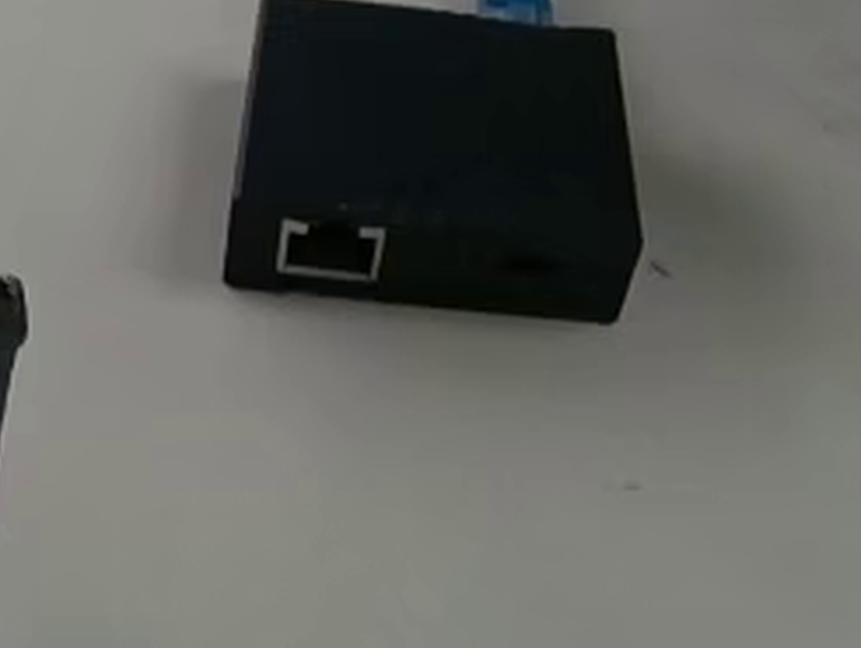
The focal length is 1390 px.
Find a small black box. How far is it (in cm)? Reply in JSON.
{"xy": [435, 152], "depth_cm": 19.0}
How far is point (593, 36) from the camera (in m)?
0.21
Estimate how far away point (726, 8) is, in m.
0.24
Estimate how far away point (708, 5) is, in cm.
24.4
